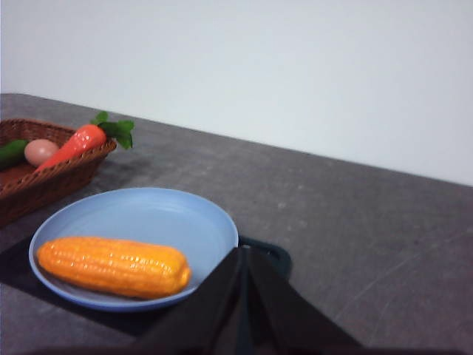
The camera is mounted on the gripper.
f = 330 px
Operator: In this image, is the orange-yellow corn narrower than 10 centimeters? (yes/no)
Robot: yes
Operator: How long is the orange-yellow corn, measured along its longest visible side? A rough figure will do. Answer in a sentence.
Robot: At full length, the orange-yellow corn measures close to 13 centimeters.
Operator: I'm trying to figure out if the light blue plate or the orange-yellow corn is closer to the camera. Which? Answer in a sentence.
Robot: Of the light blue plate and the orange-yellow corn, the shallower in depth is the orange-yellow corn.
